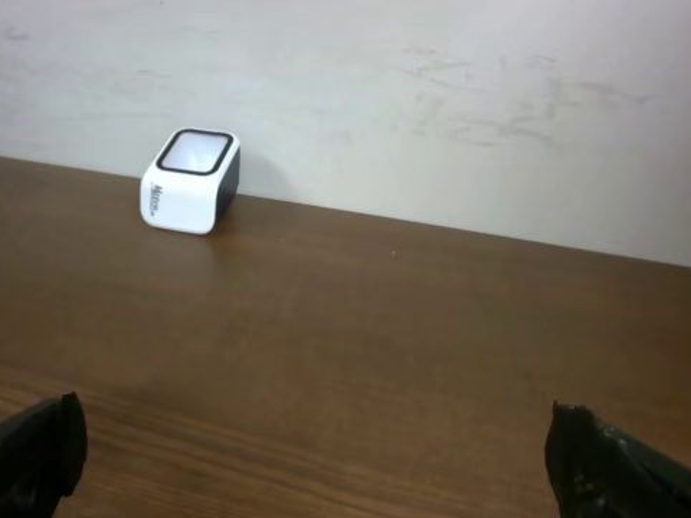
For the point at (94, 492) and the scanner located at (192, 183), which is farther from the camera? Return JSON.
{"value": "scanner located at (192, 183)"}
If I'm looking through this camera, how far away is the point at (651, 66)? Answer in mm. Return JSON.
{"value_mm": 516}
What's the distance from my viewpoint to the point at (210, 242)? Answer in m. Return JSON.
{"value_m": 0.513}
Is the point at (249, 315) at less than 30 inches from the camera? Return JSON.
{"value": true}
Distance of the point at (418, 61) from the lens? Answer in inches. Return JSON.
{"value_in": 21.4}
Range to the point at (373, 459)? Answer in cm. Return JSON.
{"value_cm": 29.5}
